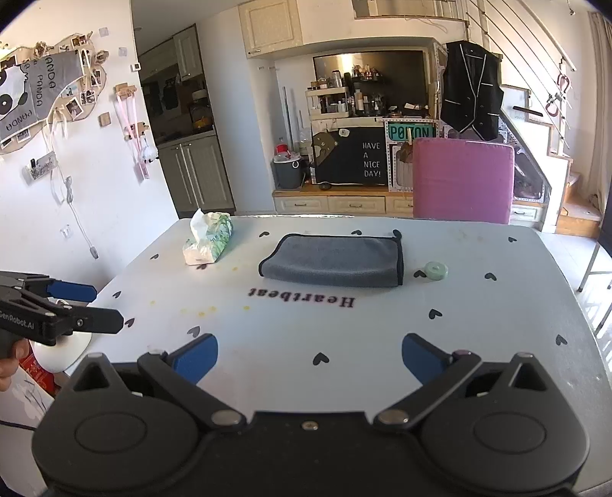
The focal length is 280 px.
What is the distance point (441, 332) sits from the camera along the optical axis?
1.414 ft

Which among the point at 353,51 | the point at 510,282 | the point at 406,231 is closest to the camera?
the point at 510,282

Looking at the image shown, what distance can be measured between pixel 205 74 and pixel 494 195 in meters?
2.529

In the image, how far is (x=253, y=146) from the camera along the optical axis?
227.0 cm

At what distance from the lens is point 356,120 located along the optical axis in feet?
6.530

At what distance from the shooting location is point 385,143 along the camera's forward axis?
2.007 meters

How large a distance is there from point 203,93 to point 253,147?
2.447ft

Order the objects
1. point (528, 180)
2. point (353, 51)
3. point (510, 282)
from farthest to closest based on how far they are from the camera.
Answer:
point (353, 51) → point (528, 180) → point (510, 282)

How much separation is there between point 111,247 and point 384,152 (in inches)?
77.19

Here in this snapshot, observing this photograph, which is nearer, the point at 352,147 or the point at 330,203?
the point at 352,147

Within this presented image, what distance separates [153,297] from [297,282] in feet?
1.180

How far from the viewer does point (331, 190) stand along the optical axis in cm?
236.6

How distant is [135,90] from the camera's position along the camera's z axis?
1002 mm

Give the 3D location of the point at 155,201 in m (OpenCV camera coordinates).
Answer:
(-0.831, -0.340, 1.326)

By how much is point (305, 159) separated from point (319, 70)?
34.23 inches

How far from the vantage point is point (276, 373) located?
41.8 cm

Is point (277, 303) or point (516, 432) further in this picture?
point (277, 303)

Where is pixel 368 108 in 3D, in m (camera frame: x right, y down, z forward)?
(0.442, -1.218, 1.930)

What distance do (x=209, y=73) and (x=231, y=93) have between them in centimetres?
31.2

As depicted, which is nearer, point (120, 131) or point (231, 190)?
point (120, 131)

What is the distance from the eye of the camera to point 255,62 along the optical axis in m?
1.906

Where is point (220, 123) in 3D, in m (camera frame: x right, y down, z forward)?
(-0.809, -1.258, 2.202)

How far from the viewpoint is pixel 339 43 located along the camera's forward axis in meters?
1.697
